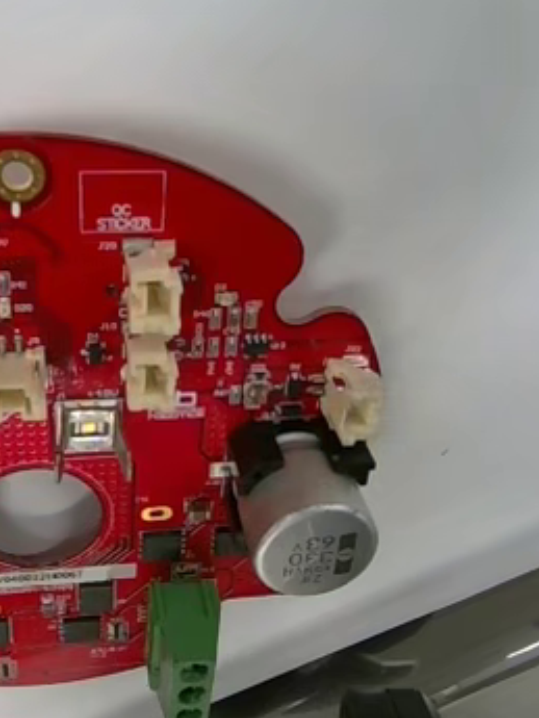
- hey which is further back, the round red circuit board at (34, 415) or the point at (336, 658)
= point at (336, 658)
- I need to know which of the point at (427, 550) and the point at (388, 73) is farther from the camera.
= point at (427, 550)
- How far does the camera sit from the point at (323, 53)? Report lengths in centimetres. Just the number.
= 10.2
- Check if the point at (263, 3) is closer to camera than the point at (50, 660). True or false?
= True.
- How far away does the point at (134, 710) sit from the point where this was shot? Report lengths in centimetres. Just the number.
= 14.0
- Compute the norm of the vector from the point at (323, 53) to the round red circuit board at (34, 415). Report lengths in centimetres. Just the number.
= 5.7
